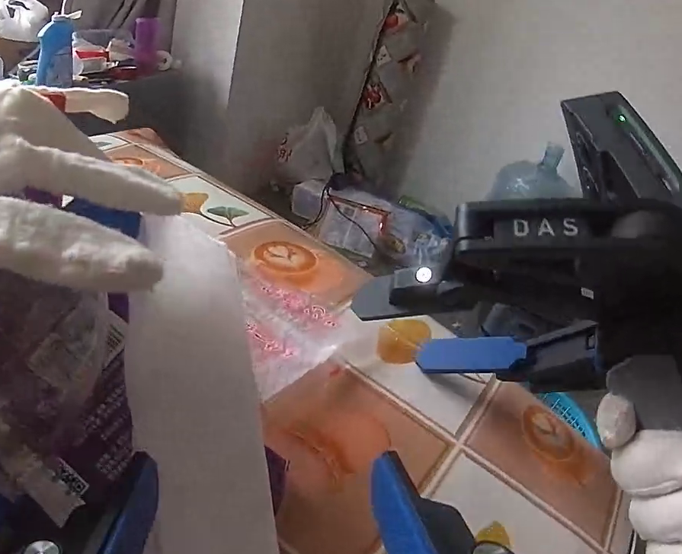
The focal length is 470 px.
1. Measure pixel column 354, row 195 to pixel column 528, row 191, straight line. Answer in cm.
roughly 51.5 cm
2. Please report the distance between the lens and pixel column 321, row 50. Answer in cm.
roughly 144.8 cm
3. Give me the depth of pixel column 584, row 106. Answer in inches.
roughly 6.2 in
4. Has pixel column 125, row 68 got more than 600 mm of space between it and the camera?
yes
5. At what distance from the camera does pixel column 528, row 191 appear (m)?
roughly 1.240 m
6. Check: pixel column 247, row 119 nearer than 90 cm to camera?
no
